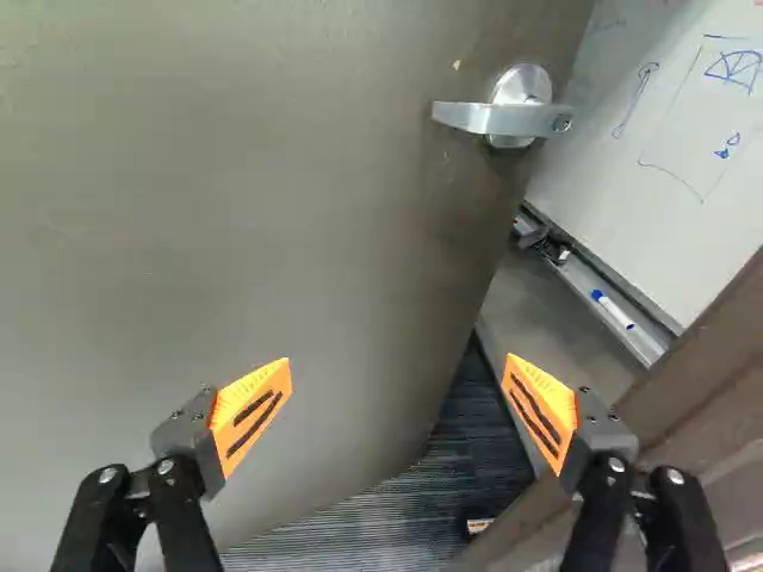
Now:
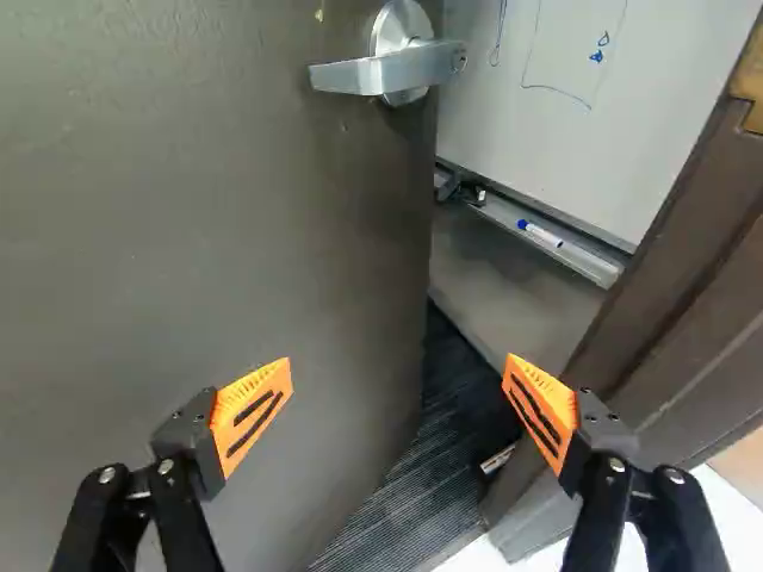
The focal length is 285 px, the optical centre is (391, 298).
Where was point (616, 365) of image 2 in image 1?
hidden
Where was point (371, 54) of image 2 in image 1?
[489, 102]
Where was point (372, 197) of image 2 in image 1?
[451, 216]
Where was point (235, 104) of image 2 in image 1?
[372, 114]
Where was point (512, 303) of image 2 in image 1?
[560, 372]
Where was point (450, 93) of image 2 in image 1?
[562, 152]
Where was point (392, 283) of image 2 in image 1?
[443, 298]
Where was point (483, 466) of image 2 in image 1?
[469, 523]
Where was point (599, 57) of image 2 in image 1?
[724, 154]
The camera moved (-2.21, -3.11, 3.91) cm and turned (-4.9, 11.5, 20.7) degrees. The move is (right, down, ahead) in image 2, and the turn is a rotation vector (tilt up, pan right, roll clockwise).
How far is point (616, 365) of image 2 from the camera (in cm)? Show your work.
Match in image 1: hidden, so can't triangulate
Depth by eye: about 28.4 cm
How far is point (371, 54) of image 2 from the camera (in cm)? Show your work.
Match in image 1: (489, 102)
Lens distortion: small
Without the rotation = (489, 102) rotated by (4.9, -11.5, -20.7) degrees = (352, 56)
Shift in x = 352 - 371 = -19 px
Pixels from centre = 352 - 391 = -39 px
Depth = (focal length * move right - pixels from centre * move ahead) / shift = (285 * (-2.21) - (-39) * 3.91) / (-19) = (-629.85 - (-152.49)) / (-19) = -477.36 / (-19) = 25.1 cm
